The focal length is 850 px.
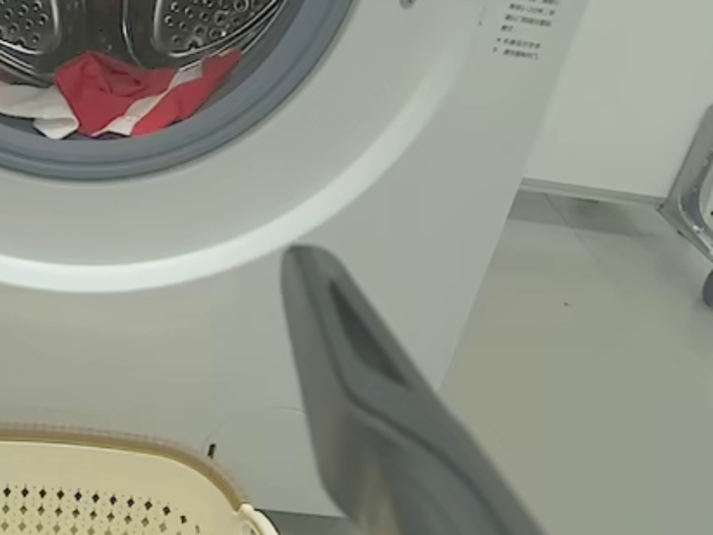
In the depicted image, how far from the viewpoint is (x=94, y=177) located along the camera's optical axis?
1.615 feet

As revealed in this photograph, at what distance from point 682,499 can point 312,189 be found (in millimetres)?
523

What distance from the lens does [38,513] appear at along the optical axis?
1.718 feet

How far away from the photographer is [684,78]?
1.187 metres

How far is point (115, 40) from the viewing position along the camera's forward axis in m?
0.708

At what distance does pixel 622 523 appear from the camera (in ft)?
2.715

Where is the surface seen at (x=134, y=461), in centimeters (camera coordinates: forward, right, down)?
(52.3, -13.3, 11.9)

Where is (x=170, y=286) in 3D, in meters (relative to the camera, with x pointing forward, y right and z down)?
(0.526, -0.112, 0.015)

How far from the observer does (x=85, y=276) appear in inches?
20.45

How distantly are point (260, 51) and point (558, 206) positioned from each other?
0.932 metres

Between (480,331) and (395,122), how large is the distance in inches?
20.95

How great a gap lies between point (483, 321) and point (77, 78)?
62.1cm

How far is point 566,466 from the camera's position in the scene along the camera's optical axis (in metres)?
0.870

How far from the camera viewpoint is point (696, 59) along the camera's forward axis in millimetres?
1174

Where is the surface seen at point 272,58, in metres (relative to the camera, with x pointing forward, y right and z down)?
(0.473, -0.044, -0.114)

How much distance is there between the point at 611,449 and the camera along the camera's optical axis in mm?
909
